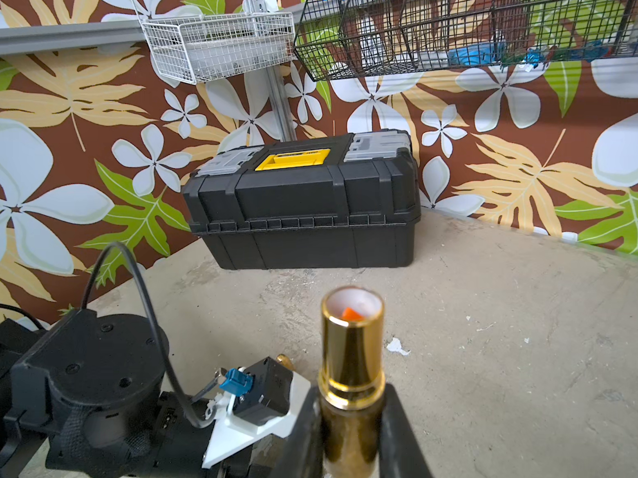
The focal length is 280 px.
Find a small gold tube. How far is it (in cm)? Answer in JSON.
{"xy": [352, 382], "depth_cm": 7.3}
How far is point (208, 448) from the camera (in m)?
0.211
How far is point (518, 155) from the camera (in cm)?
50.1
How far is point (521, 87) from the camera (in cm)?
44.9
